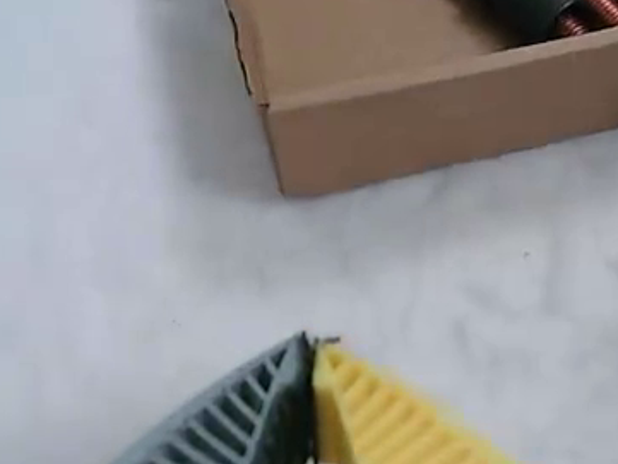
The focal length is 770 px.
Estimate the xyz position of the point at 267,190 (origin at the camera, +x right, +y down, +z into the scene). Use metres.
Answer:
(-0.012, -0.012, 0.224)

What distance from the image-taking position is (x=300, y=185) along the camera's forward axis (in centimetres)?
21.2

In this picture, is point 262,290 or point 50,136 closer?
point 262,290

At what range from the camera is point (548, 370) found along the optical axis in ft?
0.615

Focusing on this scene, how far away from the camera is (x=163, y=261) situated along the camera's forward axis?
8.52 inches

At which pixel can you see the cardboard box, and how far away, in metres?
(543,115), 0.205 metres

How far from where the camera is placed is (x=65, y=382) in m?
0.202

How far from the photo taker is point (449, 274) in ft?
0.668

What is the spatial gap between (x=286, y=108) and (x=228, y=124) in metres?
0.058

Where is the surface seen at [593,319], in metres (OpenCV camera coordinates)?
(0.072, 0.022, 0.192)

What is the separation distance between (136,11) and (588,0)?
14.9 cm

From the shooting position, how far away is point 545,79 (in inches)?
7.54

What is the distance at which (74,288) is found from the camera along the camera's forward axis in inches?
8.49

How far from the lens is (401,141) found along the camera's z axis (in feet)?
0.661

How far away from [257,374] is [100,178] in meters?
0.131

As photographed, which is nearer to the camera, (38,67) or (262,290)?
(262,290)

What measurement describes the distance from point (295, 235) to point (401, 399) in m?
0.106
